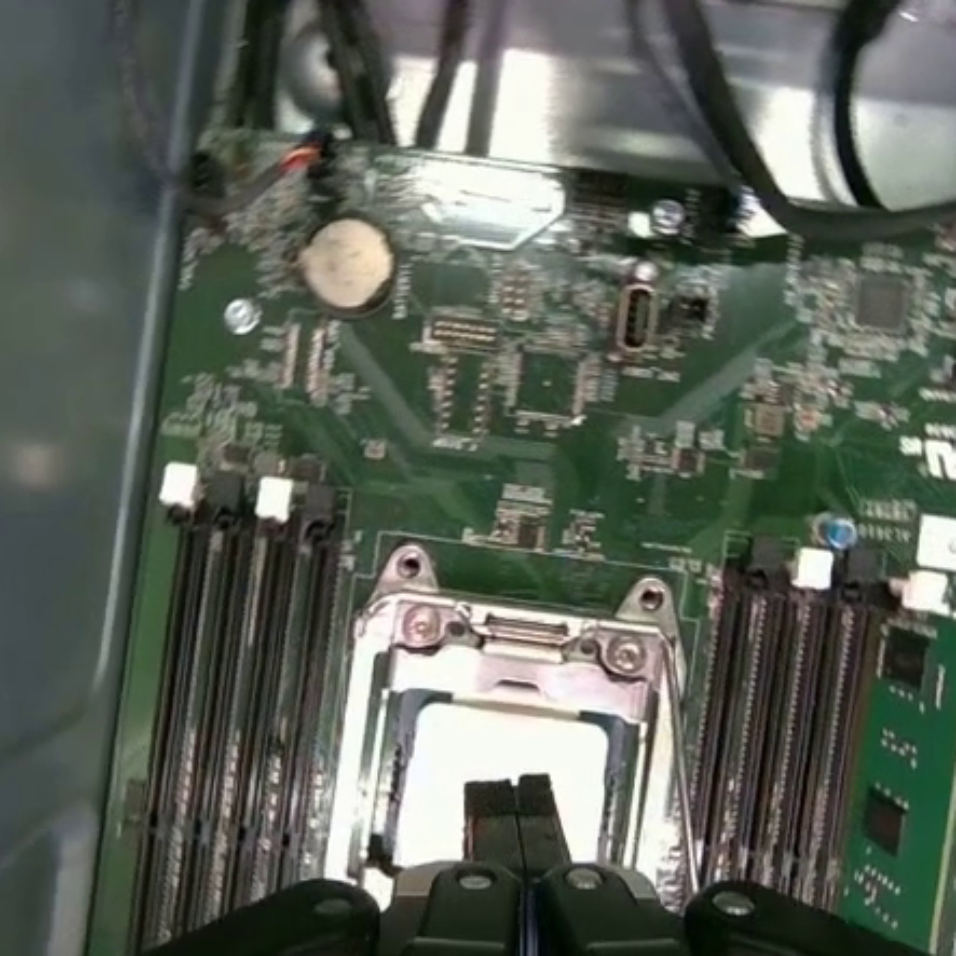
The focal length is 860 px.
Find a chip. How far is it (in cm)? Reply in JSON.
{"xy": [881, 305], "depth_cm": 19.7}
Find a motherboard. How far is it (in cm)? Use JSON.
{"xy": [650, 506], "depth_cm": 19.7}
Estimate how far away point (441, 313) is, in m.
0.198
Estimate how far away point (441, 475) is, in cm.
19.8
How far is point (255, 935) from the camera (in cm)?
9.4
